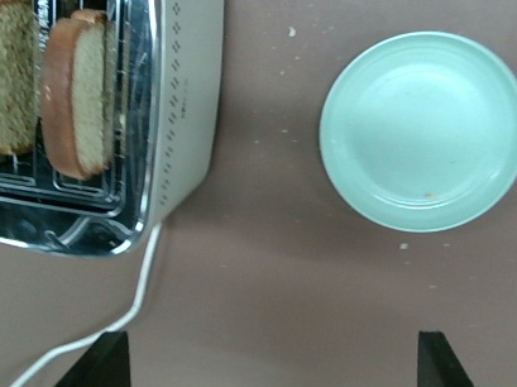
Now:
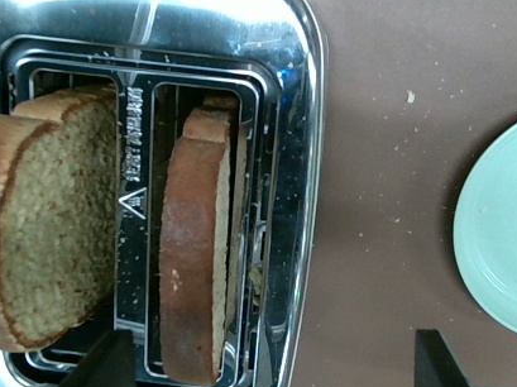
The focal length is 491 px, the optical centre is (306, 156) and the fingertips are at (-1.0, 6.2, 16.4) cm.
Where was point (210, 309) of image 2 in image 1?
[71, 116]
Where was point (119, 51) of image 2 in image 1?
out of view
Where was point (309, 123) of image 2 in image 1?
[149, 15]
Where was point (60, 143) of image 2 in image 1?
out of view
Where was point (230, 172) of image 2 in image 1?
[103, 47]
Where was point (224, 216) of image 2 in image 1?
[95, 72]
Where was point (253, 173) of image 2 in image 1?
[118, 50]
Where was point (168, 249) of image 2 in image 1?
[44, 75]
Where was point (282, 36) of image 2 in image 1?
out of view
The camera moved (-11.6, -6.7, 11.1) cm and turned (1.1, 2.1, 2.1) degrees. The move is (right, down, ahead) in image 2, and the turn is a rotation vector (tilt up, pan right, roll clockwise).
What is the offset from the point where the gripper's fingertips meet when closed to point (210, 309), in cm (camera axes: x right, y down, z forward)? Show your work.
Match in image 1: (71, 116)
Lens distortion: small
Corrected for the turn = (71, 116) rotated by (-1.1, -2.1, -2.1) degrees = (48, 134)
Parallax in y = 134 - 309 = -175 px
Pixels from centre = 134 - 156 = -22 px
Depth = (focal length * move down - pixels from centre * move ahead) / parallax = (491 * (-6.7) - (-22) * 11.1) / (-175) = (-3289.7 - (-244.2)) / (-175) = -3045.5 / (-175) = 17.4 cm
Right of the camera = (x - centre x) * depth / focal length = (210 - 306) * 17.4 / 491 = -3.4 cm
Down from the camera = (y - centre y) * depth / focal length = (309 - 156) * 17.4 / 491 = 5.4 cm
From the fingertips = (right, down, depth) - fingertips = (-3.4, 5.4, 17.4) - (-1.0, 6.2, 16.4) = (-2.4, -0.8, 1.0) cm
Between the fingers? maybe
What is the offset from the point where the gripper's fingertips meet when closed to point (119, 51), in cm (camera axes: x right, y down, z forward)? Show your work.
Match in image 1: out of view, so can't triangulate
Estimated depth ~ 19.6 cm
Right of the camera = (x - centre x) * depth / focal length = (119 - 306) * 19.6 / 491 = -7.5 cm
Down from the camera = (y - centre y) * depth / focal length = (51 - 156) * 19.6 / 491 = -4.2 cm
From the fingertips = (right, down, depth) - fingertips = (-7.5, -4.2, 19.6) - (-1.0, 6.2, 16.4) = (-6.5, -10.4, 3.2) cm
Between the fingers? no
